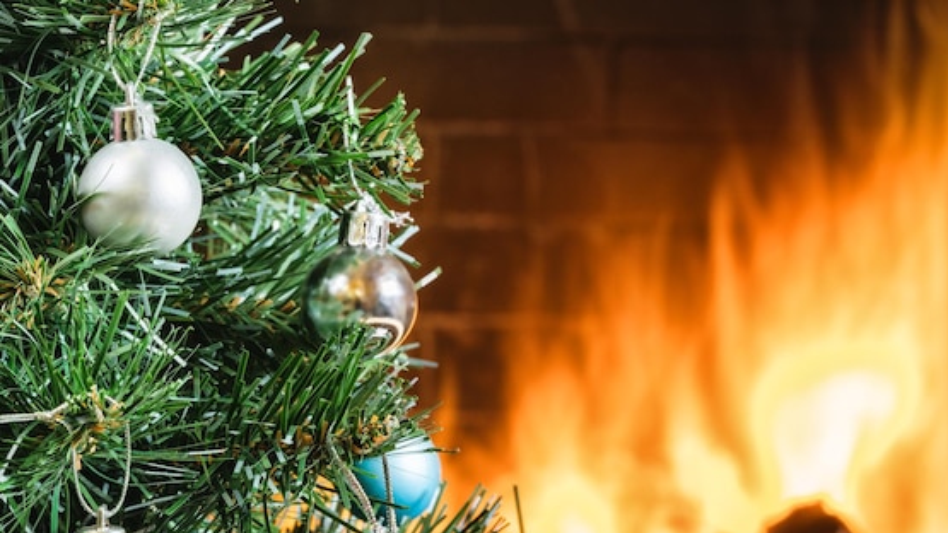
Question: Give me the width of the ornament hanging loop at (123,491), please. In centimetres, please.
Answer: 1.5cm.

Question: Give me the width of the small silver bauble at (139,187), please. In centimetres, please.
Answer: 3.4cm.

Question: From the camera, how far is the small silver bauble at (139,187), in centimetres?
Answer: 59.8cm.

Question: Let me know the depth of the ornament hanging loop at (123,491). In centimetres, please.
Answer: 56.5cm.

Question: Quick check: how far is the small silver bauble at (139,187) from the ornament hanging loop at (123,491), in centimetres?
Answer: 9.0cm.

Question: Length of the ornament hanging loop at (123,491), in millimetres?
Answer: 29mm.

